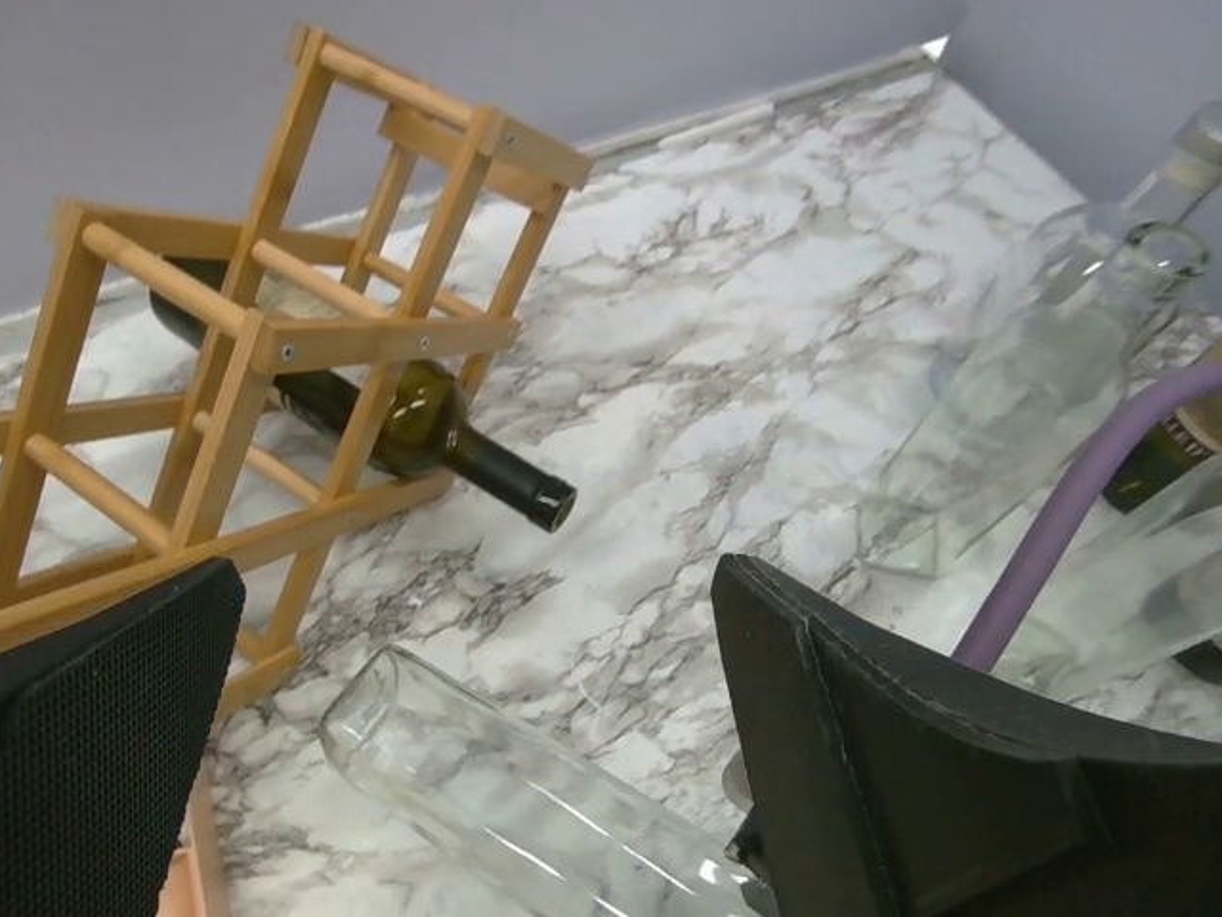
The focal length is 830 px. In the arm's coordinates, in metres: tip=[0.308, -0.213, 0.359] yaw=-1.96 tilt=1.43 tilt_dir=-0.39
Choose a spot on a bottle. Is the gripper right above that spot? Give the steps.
Bottle: pixel (426, 440)
Where the gripper would land: (489, 846)
Offset right in the picture ≈ -0.036 m
Offset up in the picture ≈ 0.198 m
Picture right, in the arm's axes = (cos(yaw), sin(yaw)) = (cos(-1.96), sin(-1.96)) = (-0.379, -0.925)
Picture up, in the arm's axes = (-sin(yaw), cos(yaw)) = (0.925, -0.379)
Move = offset right × picture right + offset up × picture up = -0.036 × (-0.379, -0.925) + 0.198 × (0.925, -0.379) = (0.197, -0.042) m
New position = tip + move = (0.308, -0.213) + (0.197, -0.042) = (0.505, -0.255) m
Distance to move = √(0.197² + (-0.042)²) = 0.201 m
Lined up (within 0.02 m)? 0.201 ≥ 0.02, so no
